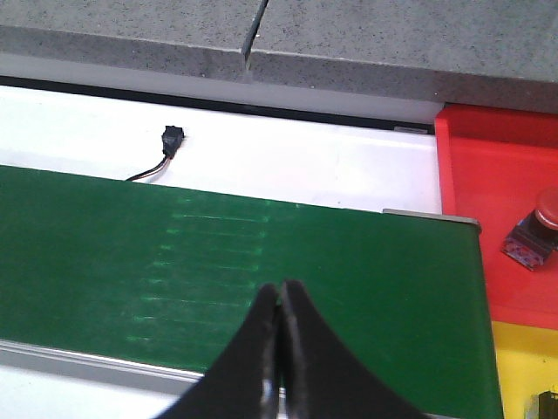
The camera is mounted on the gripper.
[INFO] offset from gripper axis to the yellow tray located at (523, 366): Right: 0.195 meters; down: 0.178 meters
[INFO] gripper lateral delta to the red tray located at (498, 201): Right: 0.226 meters
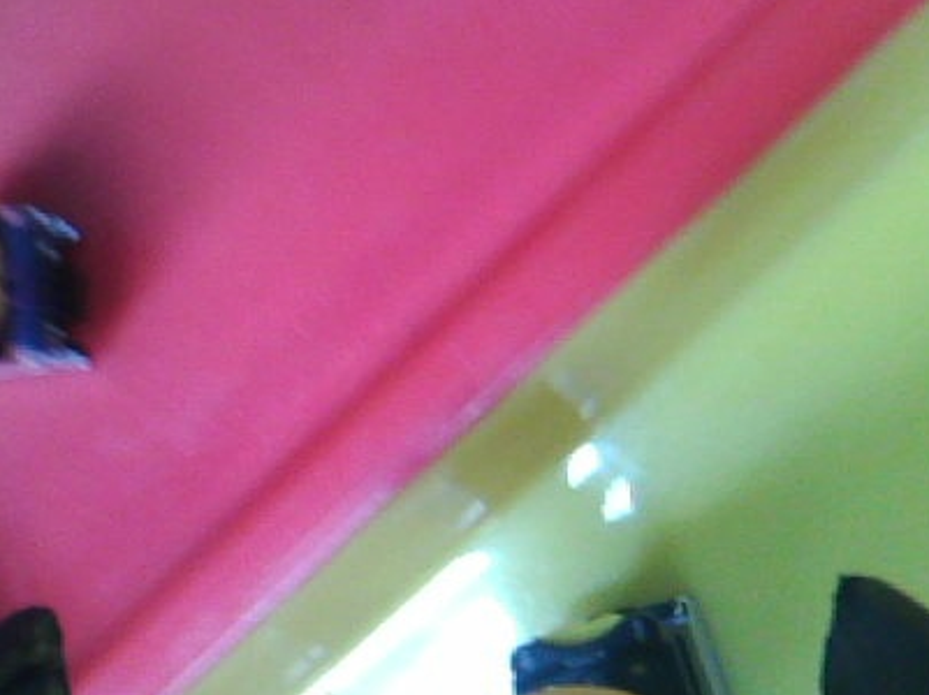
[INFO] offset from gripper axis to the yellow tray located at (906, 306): Right: 0.077 meters; up: 0.013 meters
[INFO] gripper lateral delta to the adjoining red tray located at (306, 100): Left: 0.029 meters
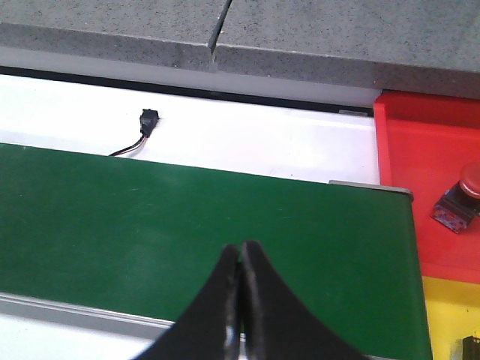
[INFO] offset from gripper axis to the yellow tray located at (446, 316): Right: 0.192 meters; down: 0.179 meters
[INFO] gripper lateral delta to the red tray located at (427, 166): Right: 0.230 meters
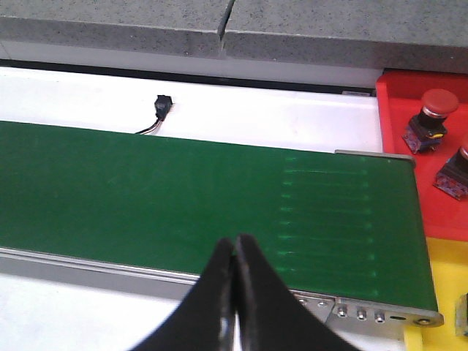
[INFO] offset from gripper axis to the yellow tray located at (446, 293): Right: 0.200 meters; down: 0.163 meters
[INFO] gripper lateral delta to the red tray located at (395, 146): Right: 0.200 meters
